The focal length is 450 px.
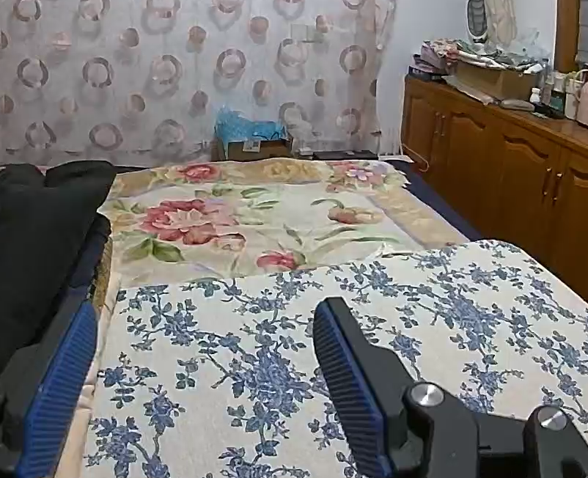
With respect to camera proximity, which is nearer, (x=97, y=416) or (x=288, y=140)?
(x=97, y=416)

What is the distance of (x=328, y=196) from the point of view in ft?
4.630

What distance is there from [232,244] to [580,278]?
1.196 metres

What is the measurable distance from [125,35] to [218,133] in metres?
0.644

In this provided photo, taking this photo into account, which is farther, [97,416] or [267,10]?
[267,10]

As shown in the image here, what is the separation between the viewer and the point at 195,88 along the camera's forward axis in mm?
2016

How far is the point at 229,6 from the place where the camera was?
188.0 centimetres

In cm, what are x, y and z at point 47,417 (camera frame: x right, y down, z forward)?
(-4.5, 3.6, 7.2)

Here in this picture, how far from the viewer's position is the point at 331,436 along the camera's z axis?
0.320 meters

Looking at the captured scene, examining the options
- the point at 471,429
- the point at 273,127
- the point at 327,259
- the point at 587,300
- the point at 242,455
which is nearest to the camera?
the point at 471,429

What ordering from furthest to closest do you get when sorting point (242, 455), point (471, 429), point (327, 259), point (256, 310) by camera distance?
point (327, 259)
point (256, 310)
point (242, 455)
point (471, 429)

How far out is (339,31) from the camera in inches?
80.73

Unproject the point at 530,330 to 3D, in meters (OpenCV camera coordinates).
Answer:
(0.262, 0.103, 0.440)

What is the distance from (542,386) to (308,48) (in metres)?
2.004

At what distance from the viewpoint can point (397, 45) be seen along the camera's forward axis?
2198 millimetres

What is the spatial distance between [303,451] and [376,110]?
2234 mm

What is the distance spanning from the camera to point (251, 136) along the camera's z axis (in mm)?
2036

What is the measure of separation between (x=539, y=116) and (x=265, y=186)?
1166mm

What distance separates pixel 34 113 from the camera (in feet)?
5.958

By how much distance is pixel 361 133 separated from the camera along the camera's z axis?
2.322 metres

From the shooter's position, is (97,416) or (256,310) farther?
(256,310)

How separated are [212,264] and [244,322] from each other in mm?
592

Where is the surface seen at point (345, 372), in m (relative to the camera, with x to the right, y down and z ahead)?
(0.012, 0.030, 0.099)
